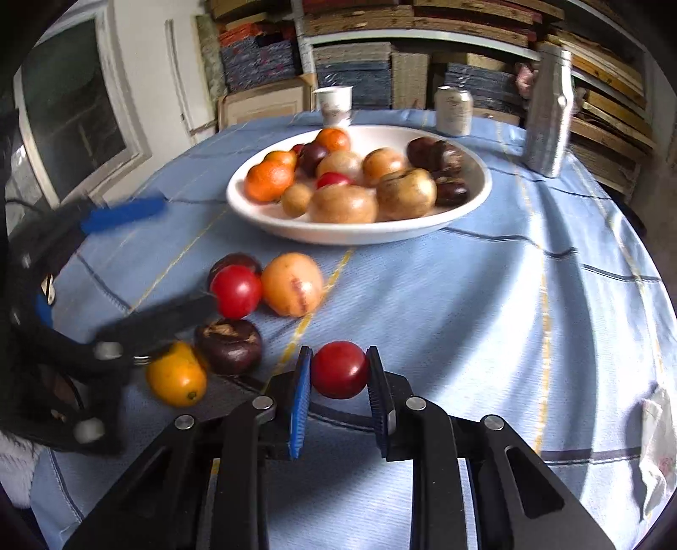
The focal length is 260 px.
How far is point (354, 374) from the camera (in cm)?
10.4
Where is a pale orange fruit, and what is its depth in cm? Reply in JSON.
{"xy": [292, 284], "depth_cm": 14.4}
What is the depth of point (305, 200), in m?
0.200
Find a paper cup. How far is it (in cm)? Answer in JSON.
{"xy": [334, 105], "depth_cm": 40.0}
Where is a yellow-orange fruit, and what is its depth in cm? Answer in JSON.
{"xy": [176, 374], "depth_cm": 10.7}
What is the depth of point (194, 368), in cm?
11.5
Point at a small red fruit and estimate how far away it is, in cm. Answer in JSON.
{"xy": [340, 370], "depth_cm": 10.4}
